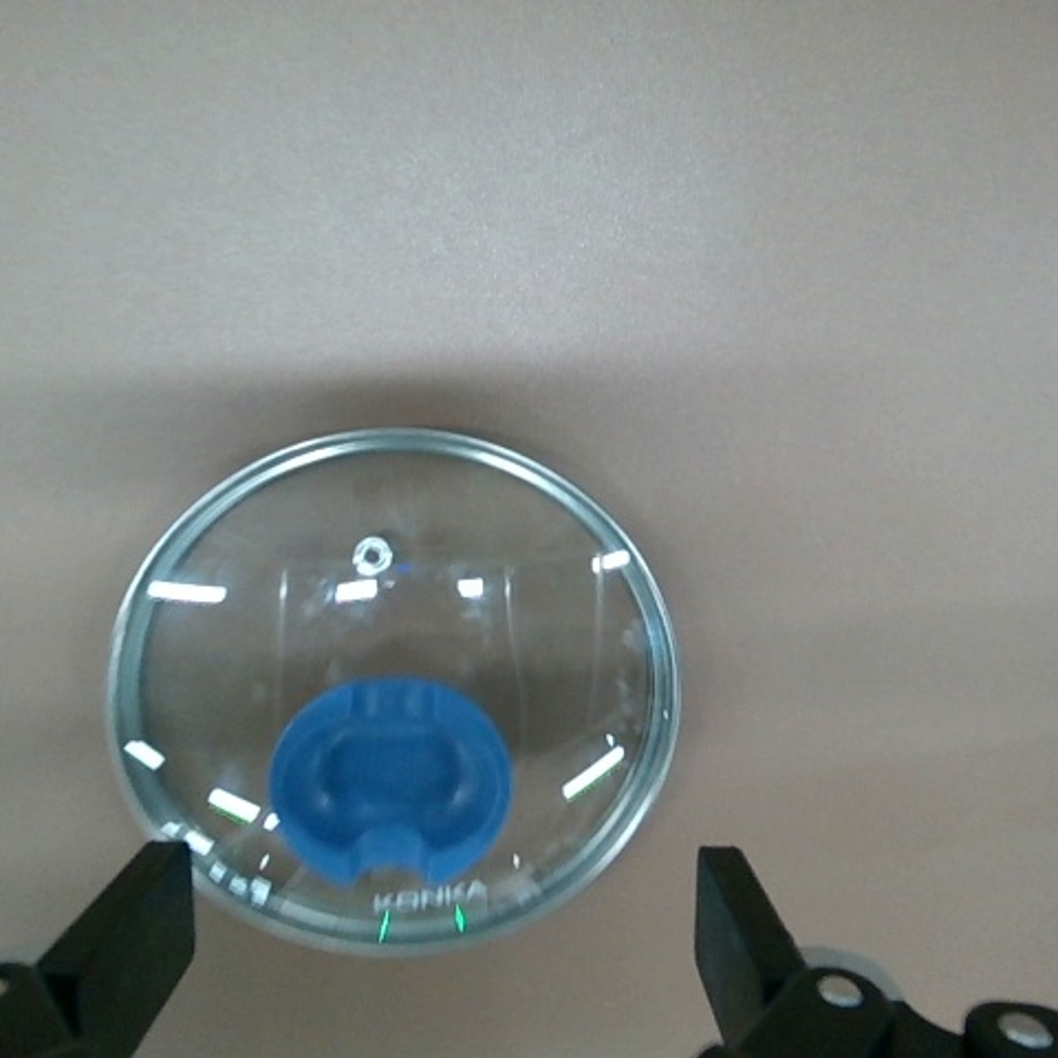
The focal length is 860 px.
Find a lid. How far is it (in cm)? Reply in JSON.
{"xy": [395, 660], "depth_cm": 26.2}
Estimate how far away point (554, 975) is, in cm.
29.5
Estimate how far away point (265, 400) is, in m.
0.241
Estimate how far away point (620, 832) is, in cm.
27.8
